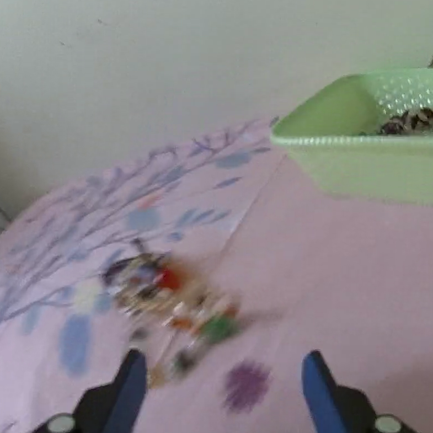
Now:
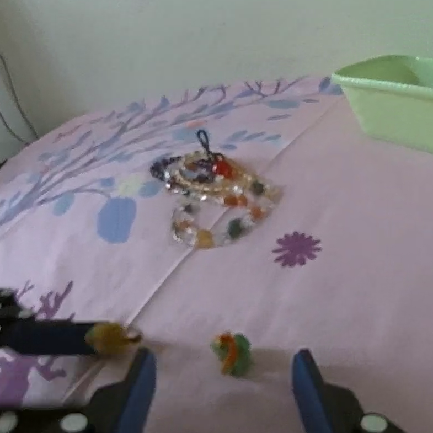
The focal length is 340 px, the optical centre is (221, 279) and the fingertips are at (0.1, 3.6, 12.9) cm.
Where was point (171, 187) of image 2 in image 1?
[119, 305]
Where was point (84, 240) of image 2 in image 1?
[50, 370]
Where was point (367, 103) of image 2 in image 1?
[318, 160]
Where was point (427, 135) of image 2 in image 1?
[392, 186]
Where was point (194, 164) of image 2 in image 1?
[137, 275]
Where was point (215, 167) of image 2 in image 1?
[159, 277]
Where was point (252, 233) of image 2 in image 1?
[201, 364]
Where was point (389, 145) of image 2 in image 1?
[351, 204]
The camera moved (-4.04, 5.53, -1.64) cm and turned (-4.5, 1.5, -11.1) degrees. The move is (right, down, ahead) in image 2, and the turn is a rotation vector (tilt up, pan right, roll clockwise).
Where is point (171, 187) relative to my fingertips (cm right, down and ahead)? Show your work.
Same point in image 1: (119, 305)
Lens distortion: small
Corrected for the turn = (119, 305) rotated by (4.5, -1.5, 11.1) degrees = (109, 257)
Parallax in y = 257 - 187 = 70 px
Pixels from centre = 257 - 279 = -22 px
Depth = (focal length * move down - pixels from centre * move ahead) / parallax = (340 * 5.53 - (-22) * (-1.64)) / 70 = (1880.2 - 36.08) / 70 = 1844.12 / 70 = 26.3 cm
Right of the camera ~ -4.0 cm
Down from the camera ~ -7.4 cm
From the fingertips = (right, down, depth) - fingertips = (-4.0, -7.4, 26.3) - (0.1, 3.6, 12.9) = (-4.1, -11.0, 13.4) cm
Is that point where the fingertips would close? no
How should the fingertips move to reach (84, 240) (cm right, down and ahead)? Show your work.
Same point in image 1: (50, 370)
Lens distortion: too large to triangulate
Depth ~ 24.6 cm
Right of the camera ~ -10.6 cm
Down from the camera ~ -3.0 cm
From the fingertips = (right, down, depth) - fingertips = (-10.6, -3.0, 24.6) - (0.1, 3.6, 12.9) = (-10.7, -6.6, 11.7) cm
Is that point where the fingertips would close? no
